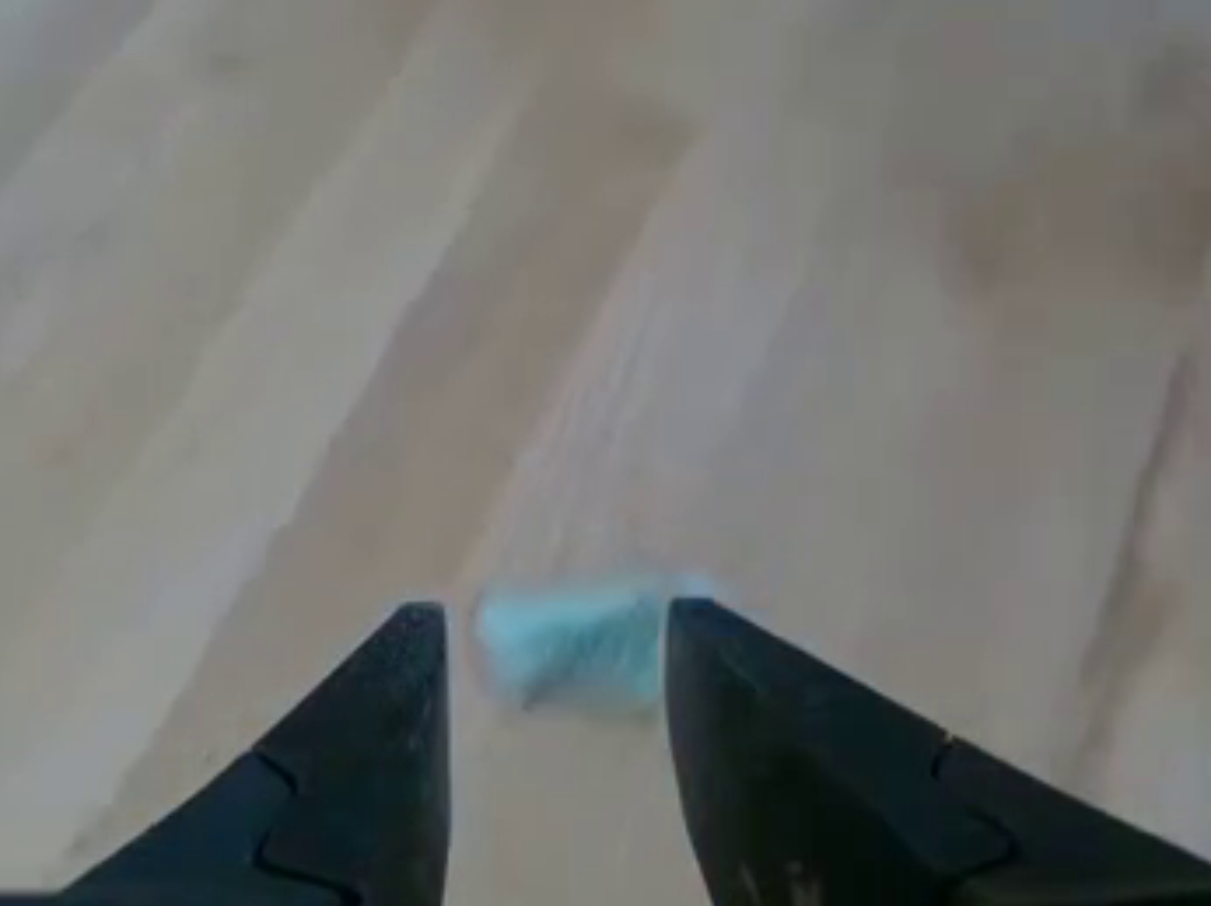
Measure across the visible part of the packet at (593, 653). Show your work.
Real size ≈ 3.2 cm
Edge pixels: (593, 578), (593, 711)
Apparent size = 711 - 578 = 133 px
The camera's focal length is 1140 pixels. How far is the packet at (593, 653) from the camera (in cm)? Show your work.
Depth = focal length × real size / apparent size = 1140 × 3.2 / 133 = 27.4 cm
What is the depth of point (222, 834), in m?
0.06
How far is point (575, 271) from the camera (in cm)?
31.8
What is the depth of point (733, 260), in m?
0.31
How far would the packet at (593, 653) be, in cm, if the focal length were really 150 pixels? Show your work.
Depth = focal length × real size / apparent size = 150 × 3.2 / 133 = 3.6 cm
